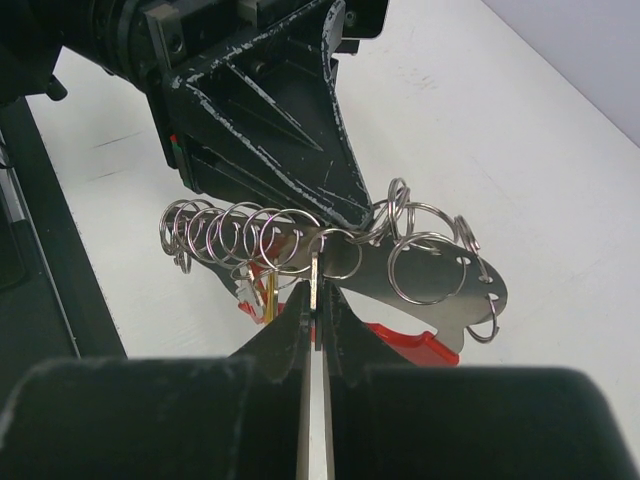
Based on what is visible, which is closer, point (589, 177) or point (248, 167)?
point (248, 167)

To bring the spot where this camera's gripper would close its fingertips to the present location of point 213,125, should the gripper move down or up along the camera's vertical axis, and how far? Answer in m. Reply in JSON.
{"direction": "up", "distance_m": 0.060}

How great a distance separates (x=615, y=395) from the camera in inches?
15.04

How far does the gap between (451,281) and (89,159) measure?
41.1 cm

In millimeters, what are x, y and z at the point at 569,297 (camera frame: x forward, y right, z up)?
(425, 273, -58)

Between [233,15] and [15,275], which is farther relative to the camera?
[15,275]

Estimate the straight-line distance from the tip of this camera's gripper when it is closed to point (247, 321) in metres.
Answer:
0.225

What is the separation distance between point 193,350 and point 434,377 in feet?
1.113

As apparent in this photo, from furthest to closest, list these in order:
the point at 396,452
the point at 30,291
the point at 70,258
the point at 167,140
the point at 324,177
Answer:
the point at 70,258 > the point at 30,291 > the point at 167,140 > the point at 324,177 > the point at 396,452

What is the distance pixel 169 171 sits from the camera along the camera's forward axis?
16.38 inches

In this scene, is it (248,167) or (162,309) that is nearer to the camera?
(248,167)

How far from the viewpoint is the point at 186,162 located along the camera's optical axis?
0.163 m

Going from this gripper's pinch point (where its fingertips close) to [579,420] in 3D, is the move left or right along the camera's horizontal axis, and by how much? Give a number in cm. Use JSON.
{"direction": "right", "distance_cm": 2.2}

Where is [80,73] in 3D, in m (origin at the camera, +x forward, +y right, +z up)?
(0.459, -0.286, 0.204)

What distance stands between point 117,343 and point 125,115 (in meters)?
0.261

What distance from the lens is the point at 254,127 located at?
0.480ft

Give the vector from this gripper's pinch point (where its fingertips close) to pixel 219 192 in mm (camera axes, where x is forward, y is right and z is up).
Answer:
(19, -43, 40)

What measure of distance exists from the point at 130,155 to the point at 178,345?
21.7 cm

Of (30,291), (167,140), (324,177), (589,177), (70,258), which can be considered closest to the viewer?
(324,177)

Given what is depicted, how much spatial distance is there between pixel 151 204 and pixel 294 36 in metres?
0.284

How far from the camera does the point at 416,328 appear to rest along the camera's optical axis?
0.379 meters

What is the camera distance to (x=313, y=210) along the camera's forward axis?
0.450 ft

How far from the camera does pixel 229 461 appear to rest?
0.101 ft

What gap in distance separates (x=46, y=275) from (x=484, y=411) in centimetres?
40.9

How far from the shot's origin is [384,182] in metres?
0.457

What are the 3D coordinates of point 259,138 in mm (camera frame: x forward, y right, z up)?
(143, -23, 39)

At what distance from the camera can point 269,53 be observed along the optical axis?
16.0cm
